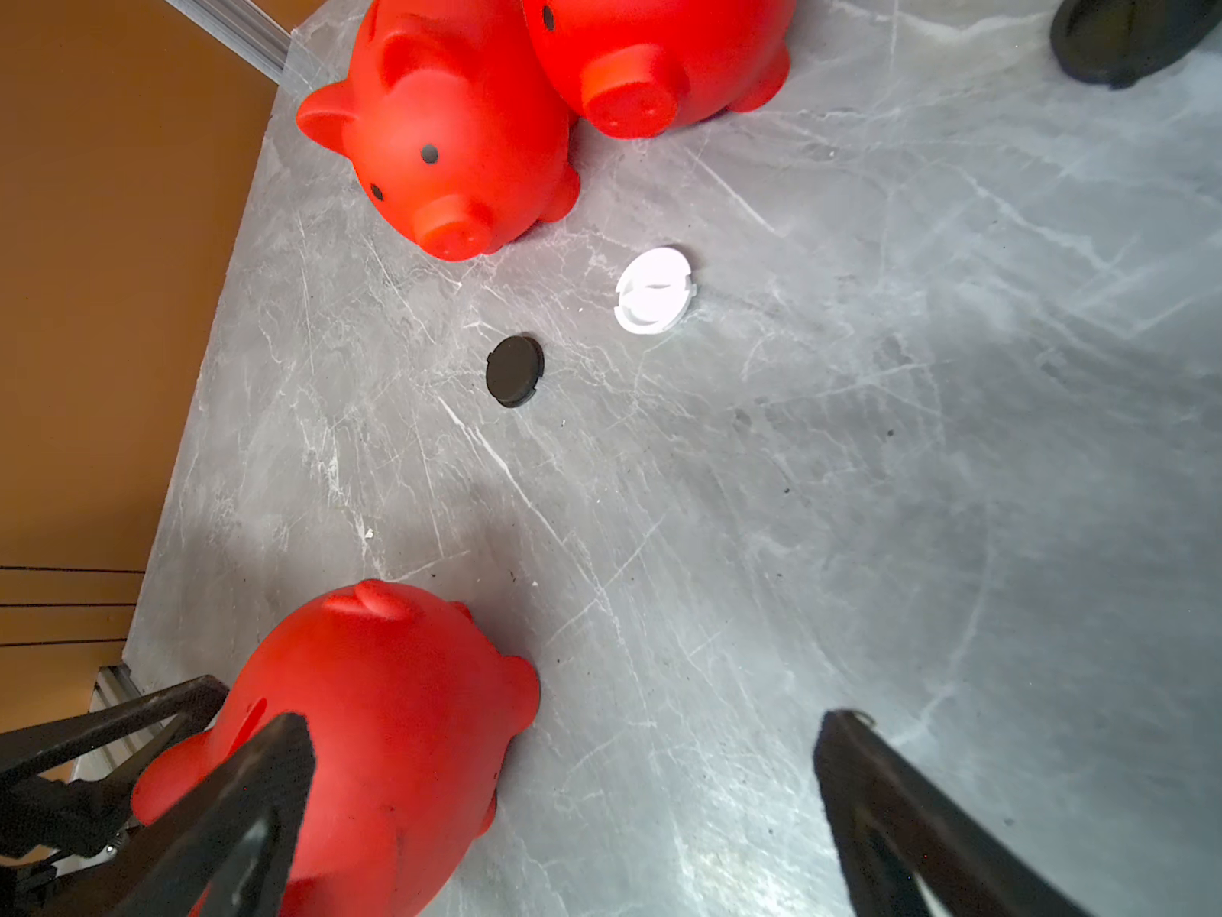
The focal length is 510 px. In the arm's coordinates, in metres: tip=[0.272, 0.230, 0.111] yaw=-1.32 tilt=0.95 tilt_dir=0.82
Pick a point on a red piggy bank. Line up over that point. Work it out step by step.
Red piggy bank: at (413, 701)
Spot straight below the gripper: (748, 687)
Gap right in the image ≈ -0.087 m
Gap up in the image ≈ -0.005 m
Image right, in the arm's axes = (cos(yaw), sin(yaw)) = (cos(-1.32), sin(-1.32)) = (0.248, -0.969)
Image up, in the arm's axes = (-sin(yaw), cos(yaw)) = (0.969, 0.248)
Move = gap right × image right + gap up × image up = -0.087 × (0.248, -0.969) + (-0.005) × (0.969, 0.248) = (-0.026, 0.083) m
New position = tip + move = (0.272, 0.230) + (-0.026, 0.083) = (0.246, 0.313) m
Distance to move = √((-0.026)² + 0.083²) = 0.087 m
Lined up before moving (within 0.02 m)? 0.087 ≥ 0.02, so no
